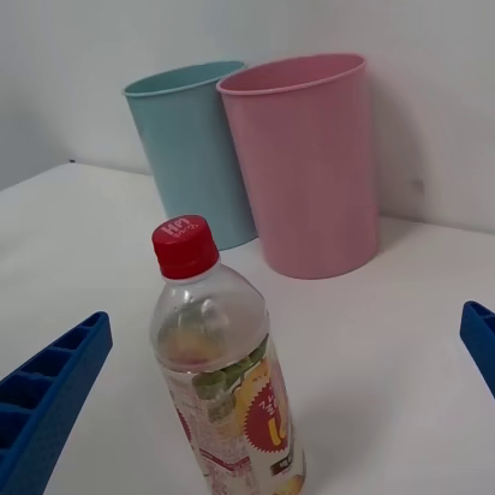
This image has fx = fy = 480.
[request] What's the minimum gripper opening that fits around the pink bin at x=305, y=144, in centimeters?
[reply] Probably around 14.1 centimetres.
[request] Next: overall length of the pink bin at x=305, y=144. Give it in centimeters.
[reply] That's around 26.6 centimetres.
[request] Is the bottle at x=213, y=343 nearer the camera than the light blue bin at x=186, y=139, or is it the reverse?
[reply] It's the bottle.
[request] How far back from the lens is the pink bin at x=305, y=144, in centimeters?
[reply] Somewhere near 46.6 centimetres.
